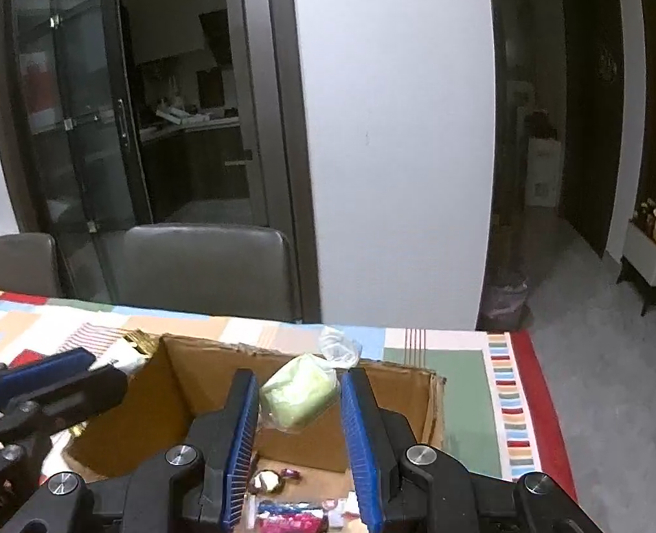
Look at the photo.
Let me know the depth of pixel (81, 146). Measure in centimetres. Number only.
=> 147.4
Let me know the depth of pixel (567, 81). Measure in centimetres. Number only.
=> 253.5
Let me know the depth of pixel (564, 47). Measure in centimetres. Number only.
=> 246.1
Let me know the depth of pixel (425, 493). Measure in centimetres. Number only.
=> 7.1
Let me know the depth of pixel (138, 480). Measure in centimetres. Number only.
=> 6.5
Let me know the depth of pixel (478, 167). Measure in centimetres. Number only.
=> 116.8
